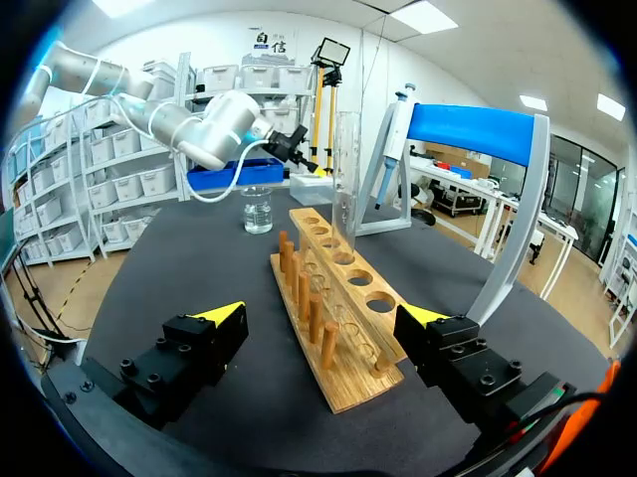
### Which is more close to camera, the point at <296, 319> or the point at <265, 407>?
the point at <265, 407>

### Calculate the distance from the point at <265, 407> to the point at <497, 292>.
0.256 m

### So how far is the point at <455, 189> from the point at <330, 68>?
2.515 m

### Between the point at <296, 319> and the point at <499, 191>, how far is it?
1.933 m

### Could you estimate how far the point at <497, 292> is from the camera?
0.164 m

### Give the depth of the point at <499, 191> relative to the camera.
1.298 m

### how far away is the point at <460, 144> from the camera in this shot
0.221 m

